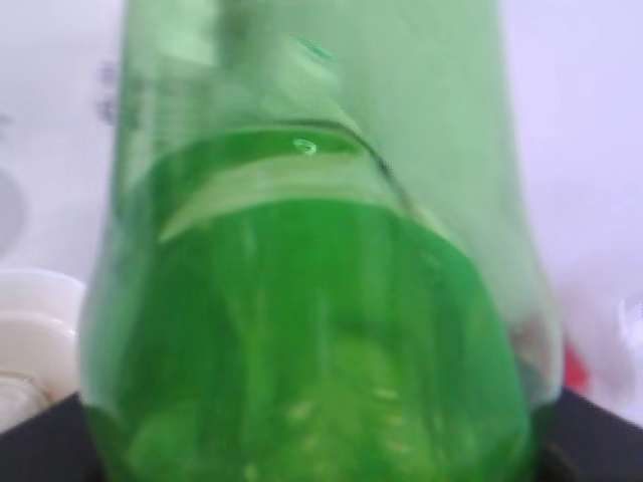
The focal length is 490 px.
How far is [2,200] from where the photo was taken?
1.107ft

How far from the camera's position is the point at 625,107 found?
357mm

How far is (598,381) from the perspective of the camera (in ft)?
1.312

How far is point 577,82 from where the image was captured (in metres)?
0.361

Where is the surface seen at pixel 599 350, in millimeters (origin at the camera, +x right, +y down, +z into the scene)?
(219, 102, 395)

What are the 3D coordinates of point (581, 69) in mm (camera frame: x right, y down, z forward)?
(186, -110, 359)

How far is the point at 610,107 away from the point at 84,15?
1.286 feet

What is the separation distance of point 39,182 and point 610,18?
419 millimetres

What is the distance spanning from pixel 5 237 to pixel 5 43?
14.2 cm

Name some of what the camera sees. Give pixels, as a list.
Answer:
- bottle (322, 302)

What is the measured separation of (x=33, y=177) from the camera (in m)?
0.351

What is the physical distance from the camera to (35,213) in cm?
34.6

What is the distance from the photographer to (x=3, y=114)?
0.351 metres

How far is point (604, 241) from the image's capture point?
0.378 m

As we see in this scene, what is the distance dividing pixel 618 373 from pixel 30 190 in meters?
0.464
